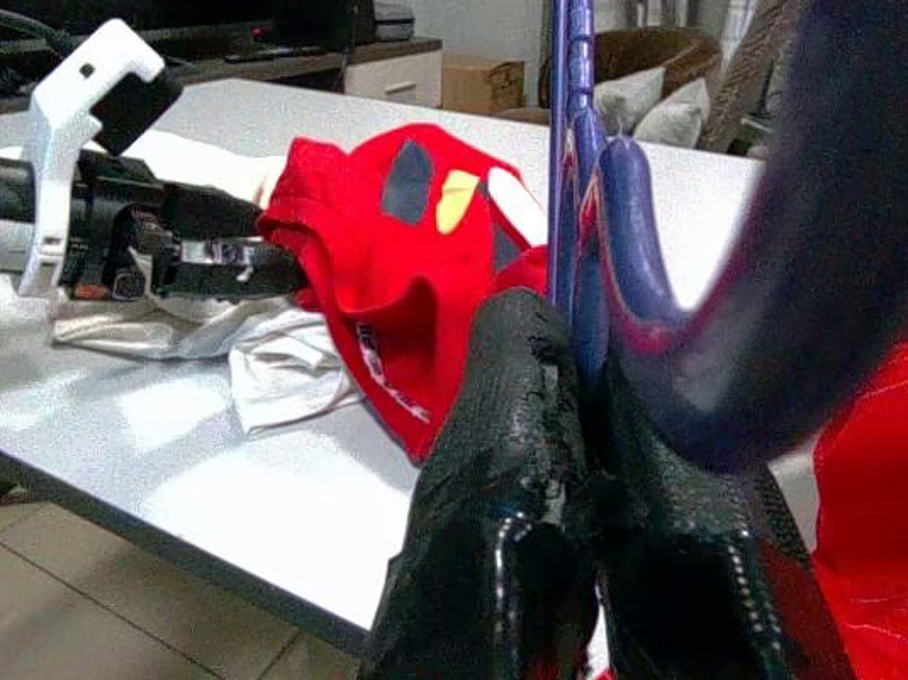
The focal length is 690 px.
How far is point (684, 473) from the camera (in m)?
0.066
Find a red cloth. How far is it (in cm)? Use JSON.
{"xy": [397, 289], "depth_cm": 31.6}
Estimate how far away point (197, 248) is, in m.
0.327
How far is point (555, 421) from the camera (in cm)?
6.7
